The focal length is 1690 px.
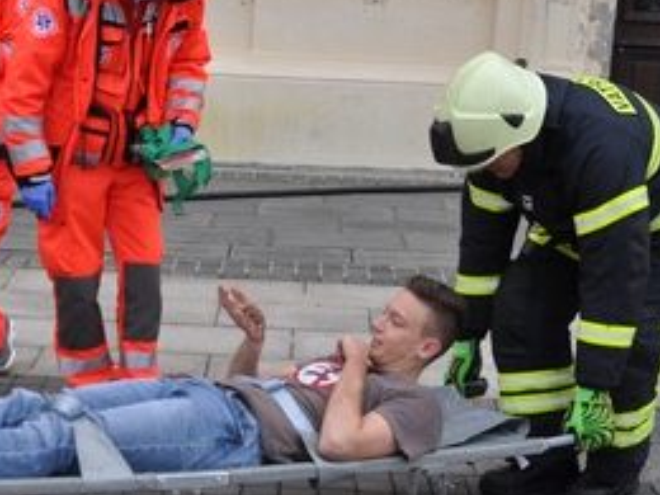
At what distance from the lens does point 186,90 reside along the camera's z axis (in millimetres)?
5583

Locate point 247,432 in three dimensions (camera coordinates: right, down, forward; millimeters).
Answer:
(-221, 497, 4526)

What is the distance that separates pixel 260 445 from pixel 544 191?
107 cm

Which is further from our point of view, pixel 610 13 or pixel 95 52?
pixel 610 13

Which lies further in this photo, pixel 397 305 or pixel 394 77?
pixel 394 77

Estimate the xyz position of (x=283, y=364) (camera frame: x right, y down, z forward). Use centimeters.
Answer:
(-18, 45, 656)

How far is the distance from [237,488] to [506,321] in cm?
96

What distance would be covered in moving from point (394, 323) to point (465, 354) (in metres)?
0.52

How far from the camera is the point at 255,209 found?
9.85 metres

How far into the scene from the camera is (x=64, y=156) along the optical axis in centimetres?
542

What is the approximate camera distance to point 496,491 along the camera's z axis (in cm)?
514

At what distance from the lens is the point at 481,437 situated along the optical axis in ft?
15.7

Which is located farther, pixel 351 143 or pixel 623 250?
pixel 351 143

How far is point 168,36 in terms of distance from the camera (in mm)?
5483

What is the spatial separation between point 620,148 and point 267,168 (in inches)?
252

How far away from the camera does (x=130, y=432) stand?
4.34 meters

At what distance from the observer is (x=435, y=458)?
4.58 m

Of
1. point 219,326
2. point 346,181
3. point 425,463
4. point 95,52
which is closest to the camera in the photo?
point 425,463

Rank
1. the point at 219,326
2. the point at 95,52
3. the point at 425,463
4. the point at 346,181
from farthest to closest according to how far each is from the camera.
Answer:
the point at 346,181, the point at 219,326, the point at 95,52, the point at 425,463

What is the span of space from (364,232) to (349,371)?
475 centimetres

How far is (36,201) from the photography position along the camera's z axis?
17.3ft

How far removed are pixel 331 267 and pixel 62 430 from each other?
4109mm

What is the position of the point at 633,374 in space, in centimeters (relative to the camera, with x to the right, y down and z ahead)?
(87, 36, 496)
